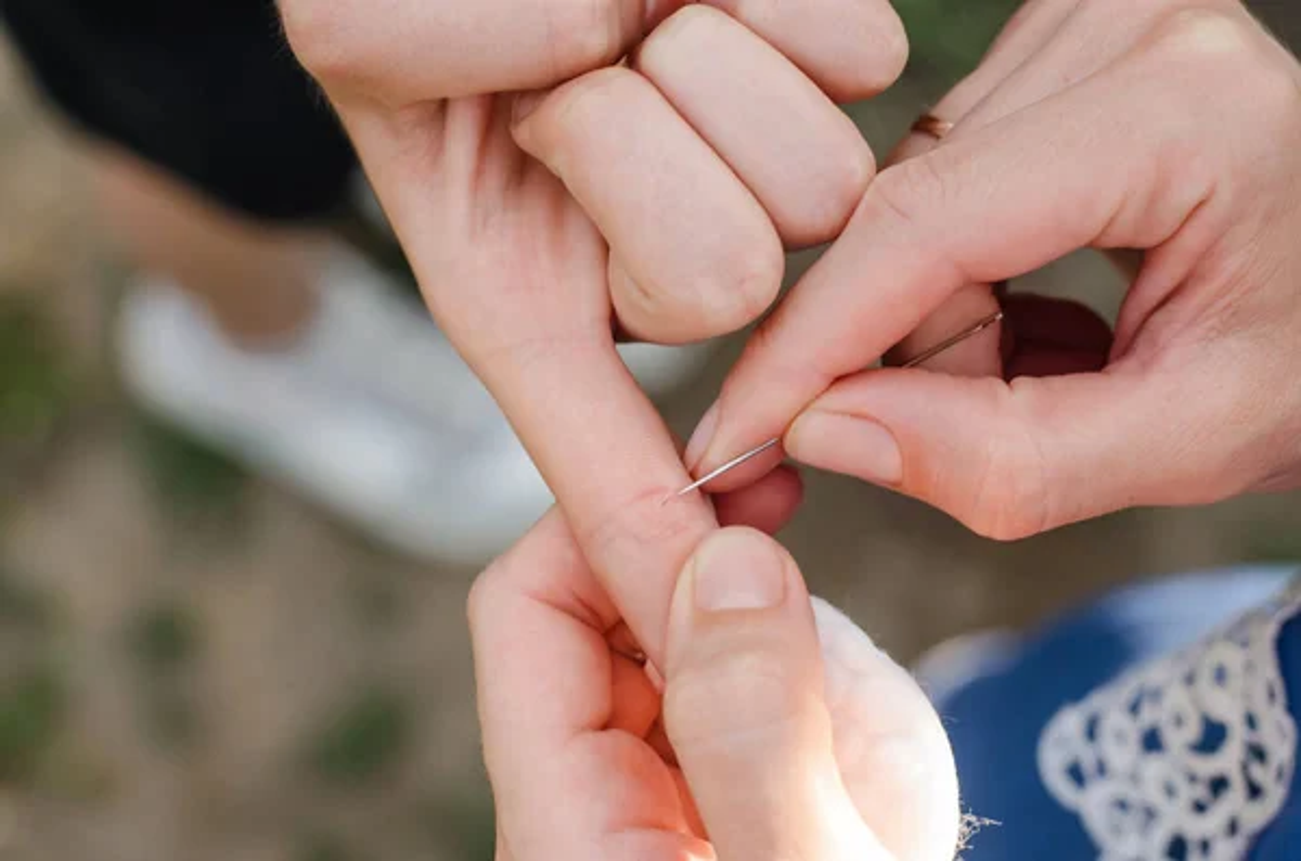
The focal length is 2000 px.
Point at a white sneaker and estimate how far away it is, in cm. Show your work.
Pixel: (354, 410)
Edges: (120, 337), (545, 484)
Apparent size = √((545 − 120)² + (484 − 337)²) = 450 px
Actual size ≈ 20.0 cm
Distance = focal length × actual size ÷ apparent size = 2000 × 20.0 ÷ 450 = 88.9 cm
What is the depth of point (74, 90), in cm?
72.2
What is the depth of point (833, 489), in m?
0.861
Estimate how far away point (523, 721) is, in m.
0.504
